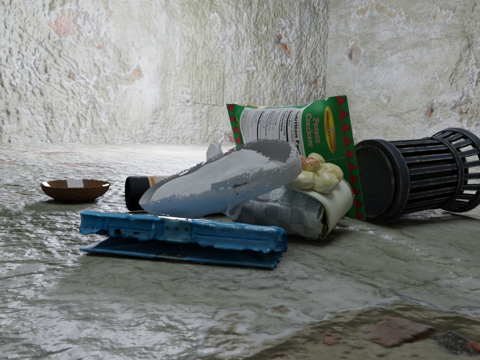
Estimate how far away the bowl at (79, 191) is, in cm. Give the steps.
Edge pixels: (41, 187), (109, 187)
Real size ≈ 12.6 cm
Apparent size = 109 - 41 = 68 px
Focal length ≈ 460 px
Depth = focal length · real size / apparent size = 460 · 12.6 / 68 = 85.2 cm
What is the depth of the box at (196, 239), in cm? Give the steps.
Edge pixels: (80, 230), (286, 248)
Real size ≈ 24.6 cm
Apparent size = √((286 - 80)² + (248 - 230)²) = 207 px
Depth = focal length · real size / apparent size = 460 · 24.6 / 207 = 54.7 cm
